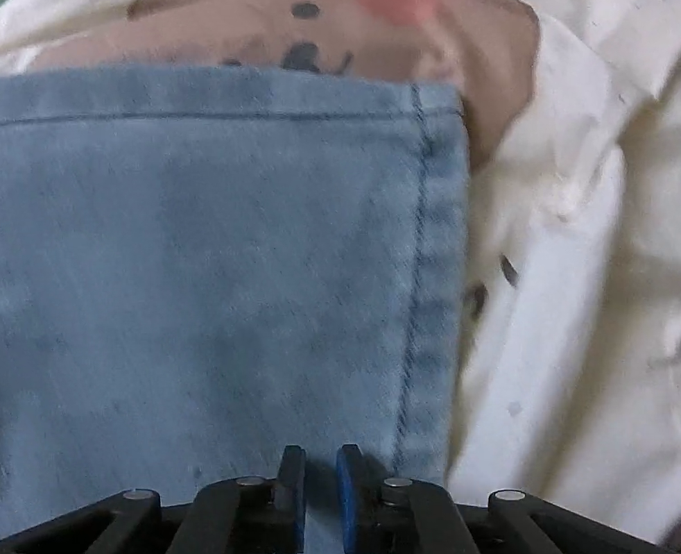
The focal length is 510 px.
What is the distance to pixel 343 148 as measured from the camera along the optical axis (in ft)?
0.602

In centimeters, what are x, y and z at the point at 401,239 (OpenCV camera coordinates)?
(2.1, -1.3, 17.7)

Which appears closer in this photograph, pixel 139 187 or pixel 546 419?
pixel 546 419

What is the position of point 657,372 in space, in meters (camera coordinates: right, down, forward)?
(0.117, 0.032, 0.163)

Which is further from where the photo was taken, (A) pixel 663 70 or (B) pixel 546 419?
(A) pixel 663 70

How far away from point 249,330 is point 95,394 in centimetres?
6.4

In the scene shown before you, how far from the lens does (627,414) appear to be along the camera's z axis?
0.526ft

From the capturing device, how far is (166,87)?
191mm

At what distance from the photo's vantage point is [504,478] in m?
0.146

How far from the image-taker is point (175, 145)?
18.8 cm

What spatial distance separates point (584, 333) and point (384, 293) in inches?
2.65

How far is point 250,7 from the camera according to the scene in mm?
200

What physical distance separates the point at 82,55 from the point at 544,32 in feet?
0.652

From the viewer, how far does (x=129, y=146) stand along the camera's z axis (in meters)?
0.189

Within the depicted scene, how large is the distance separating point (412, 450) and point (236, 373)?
6.5cm

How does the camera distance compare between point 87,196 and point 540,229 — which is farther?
point 87,196

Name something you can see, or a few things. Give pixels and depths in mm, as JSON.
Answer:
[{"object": "stitched hem", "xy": [433, 283], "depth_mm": 172}, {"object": "trouser leg", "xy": [111, 283], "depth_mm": 181}]

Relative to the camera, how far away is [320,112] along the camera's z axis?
0.185m
